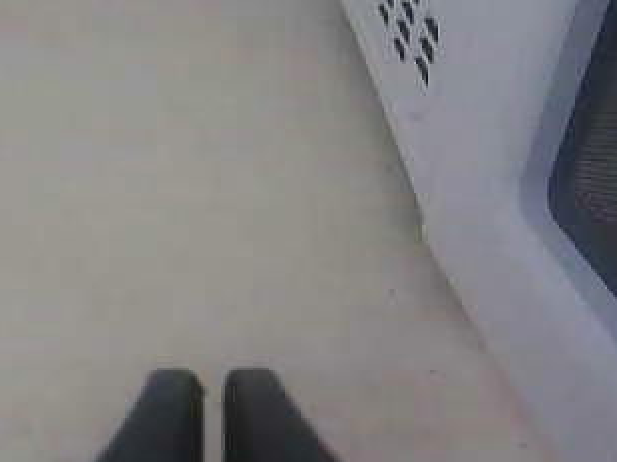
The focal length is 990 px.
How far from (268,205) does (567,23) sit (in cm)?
18.5

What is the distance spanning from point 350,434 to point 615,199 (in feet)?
0.406

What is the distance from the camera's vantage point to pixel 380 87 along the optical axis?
53.6cm

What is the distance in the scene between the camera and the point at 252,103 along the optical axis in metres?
0.557

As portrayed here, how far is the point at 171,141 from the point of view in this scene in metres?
0.512

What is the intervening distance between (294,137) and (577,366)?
0.237m

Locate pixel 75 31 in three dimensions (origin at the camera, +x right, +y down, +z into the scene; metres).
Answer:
(-0.144, -0.124, 0.602)

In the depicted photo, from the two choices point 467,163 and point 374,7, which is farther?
point 374,7

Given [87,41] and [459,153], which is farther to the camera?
[87,41]

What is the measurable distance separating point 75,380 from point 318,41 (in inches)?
13.20

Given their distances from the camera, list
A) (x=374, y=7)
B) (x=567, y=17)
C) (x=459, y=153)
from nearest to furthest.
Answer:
(x=567, y=17), (x=459, y=153), (x=374, y=7)

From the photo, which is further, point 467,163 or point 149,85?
point 149,85

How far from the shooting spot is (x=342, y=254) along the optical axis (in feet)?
1.484

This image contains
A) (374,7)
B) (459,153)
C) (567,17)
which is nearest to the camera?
(567,17)

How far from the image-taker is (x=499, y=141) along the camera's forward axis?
0.381 m

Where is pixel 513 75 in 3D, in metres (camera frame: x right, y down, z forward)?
(0.074, -0.056, 0.367)

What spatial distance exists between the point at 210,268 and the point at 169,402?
0.328 m

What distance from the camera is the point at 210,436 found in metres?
0.101

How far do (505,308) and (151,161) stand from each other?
0.199 m

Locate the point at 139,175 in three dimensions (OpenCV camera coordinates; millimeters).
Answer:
(-83, -27, 483)

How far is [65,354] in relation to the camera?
0.376 m

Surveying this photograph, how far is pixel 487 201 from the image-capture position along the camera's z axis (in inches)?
15.42

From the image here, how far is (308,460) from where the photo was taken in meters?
0.091
